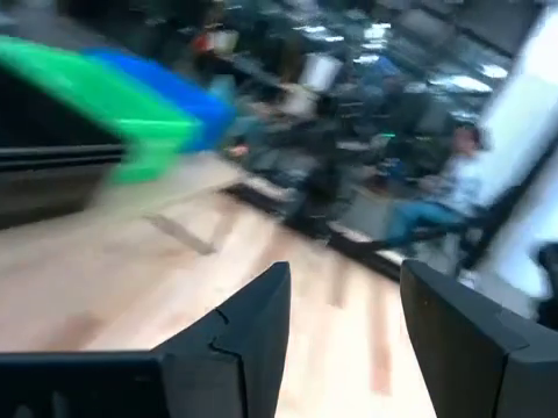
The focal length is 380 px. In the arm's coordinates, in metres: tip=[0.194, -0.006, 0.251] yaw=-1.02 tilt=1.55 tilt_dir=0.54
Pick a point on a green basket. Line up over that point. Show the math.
Green basket: pixel (116, 102)
Going straight down, the gripper lands: below the picture
Error right in the picture ≈ -0.204 m
Error up in the picture ≈ 0.326 m
Picture right, in the arm's axes = (cos(yaw), sin(yaw)) = (cos(-1.02), sin(-1.02)) = (0.523, -0.852)
Picture up, in the arm's axes = (-sin(yaw), cos(yaw)) = (0.852, 0.523)
Move = error right × picture right + error up × picture up = -0.204 × (0.523, -0.852) + 0.326 × (0.852, 0.523) = (0.171, 0.344) m
Target = tip + move = (0.194, -0.006) + (0.171, 0.344) = (0.365, 0.338) m
Distance to move = √(0.171² + 0.344²) = 0.384 m
Lined up to begin with (within 0.02 m)? 0.384 ≥ 0.02, so no
